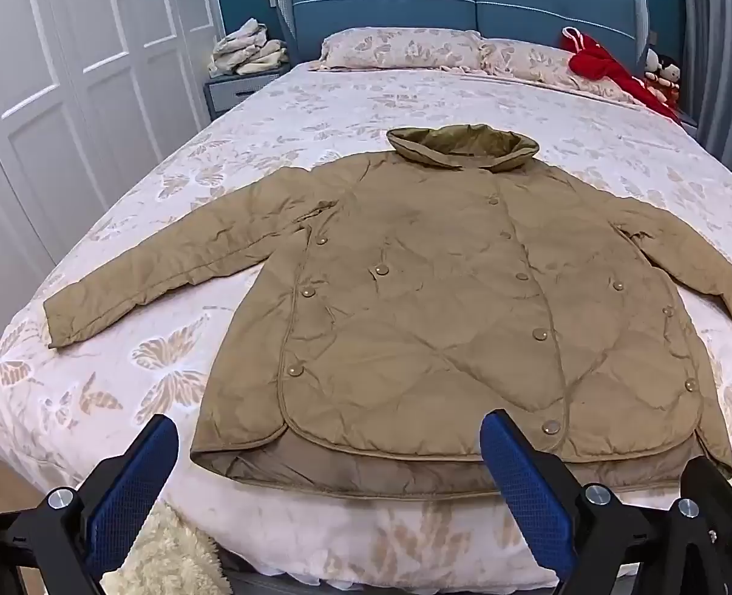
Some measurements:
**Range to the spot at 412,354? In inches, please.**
The camera is 12 in from the spot at 412,354.

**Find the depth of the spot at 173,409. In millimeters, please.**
293 mm, roughly.

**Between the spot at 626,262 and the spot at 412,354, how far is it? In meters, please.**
Somewhere around 0.32 m.

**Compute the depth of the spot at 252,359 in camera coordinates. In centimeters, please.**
I'd say 31 cm.

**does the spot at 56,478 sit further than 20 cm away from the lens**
yes

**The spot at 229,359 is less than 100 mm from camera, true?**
no

